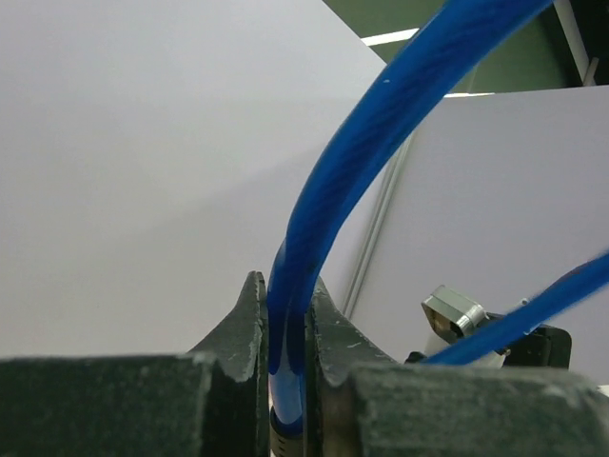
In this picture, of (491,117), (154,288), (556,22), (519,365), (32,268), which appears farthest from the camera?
(556,22)

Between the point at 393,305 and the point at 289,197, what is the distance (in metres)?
0.40

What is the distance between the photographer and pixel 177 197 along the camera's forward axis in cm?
75.9

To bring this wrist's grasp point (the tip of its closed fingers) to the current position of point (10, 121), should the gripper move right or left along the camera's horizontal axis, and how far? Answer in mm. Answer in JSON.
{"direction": "left", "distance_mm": 412}

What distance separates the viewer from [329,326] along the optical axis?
98 millimetres

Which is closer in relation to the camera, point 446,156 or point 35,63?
point 35,63

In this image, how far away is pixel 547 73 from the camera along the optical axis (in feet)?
7.10

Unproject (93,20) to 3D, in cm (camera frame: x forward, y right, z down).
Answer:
(61.0, -32.2, -31.7)

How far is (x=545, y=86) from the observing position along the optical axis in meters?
2.19

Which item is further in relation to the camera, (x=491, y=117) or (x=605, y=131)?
(x=491, y=117)

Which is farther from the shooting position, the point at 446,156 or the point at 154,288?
the point at 446,156

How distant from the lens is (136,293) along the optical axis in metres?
0.74

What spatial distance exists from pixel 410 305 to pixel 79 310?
0.75 metres

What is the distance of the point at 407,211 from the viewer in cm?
112.7

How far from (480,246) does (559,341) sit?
25.77 inches

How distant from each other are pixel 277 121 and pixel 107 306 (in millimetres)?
495

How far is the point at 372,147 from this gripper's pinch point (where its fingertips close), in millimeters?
75

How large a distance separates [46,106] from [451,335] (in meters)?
0.62

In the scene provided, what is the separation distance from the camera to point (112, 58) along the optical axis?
63.8cm

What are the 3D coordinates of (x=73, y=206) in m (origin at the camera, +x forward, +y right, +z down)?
(0.642, -0.370, -0.036)

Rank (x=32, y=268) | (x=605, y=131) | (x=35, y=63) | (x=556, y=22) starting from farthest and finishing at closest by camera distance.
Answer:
(x=556, y=22) > (x=605, y=131) > (x=32, y=268) > (x=35, y=63)

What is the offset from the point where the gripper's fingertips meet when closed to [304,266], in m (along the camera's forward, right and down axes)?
(-0.047, 0.005, -0.010)

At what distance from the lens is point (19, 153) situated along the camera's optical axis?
1.896ft

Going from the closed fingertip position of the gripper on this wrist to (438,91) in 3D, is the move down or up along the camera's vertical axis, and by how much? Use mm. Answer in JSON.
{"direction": "up", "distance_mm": 47}

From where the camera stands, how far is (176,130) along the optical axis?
2.402 feet

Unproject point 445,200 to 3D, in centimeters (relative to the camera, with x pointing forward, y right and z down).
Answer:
(106.6, 36.1, -7.2)

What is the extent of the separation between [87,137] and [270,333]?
645 mm
